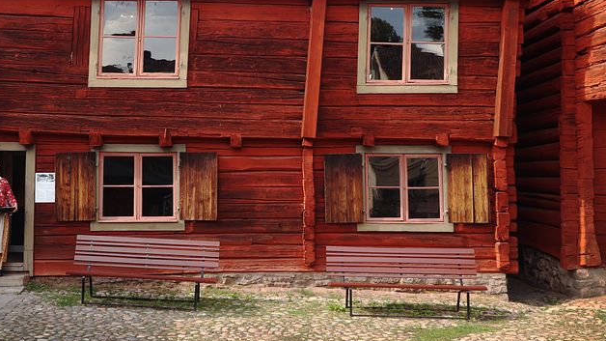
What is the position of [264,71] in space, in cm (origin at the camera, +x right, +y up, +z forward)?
(-65, 168, 953)

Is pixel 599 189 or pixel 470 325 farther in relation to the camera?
pixel 599 189

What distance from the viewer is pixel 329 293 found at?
30.6ft

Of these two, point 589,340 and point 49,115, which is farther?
point 49,115

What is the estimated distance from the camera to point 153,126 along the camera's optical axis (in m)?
9.33

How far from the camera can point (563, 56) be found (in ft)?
33.3

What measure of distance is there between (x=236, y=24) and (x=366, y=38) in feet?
7.23

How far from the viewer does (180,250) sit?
847 cm

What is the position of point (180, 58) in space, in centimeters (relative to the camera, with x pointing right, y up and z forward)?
(-204, 187, 934)

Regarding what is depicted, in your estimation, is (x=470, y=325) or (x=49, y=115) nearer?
(x=470, y=325)

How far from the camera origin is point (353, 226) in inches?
379

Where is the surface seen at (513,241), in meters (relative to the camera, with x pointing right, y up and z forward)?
(3.60, -1.22, 9.77)

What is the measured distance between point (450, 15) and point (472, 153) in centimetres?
236

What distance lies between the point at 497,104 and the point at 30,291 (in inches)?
323

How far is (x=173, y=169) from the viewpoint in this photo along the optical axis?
31.1 ft

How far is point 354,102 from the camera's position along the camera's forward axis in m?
9.60

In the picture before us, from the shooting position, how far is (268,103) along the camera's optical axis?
9522 millimetres

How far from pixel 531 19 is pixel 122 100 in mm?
7986

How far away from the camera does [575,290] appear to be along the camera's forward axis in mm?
9883

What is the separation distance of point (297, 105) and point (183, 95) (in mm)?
1919

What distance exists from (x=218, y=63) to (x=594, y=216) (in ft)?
23.7
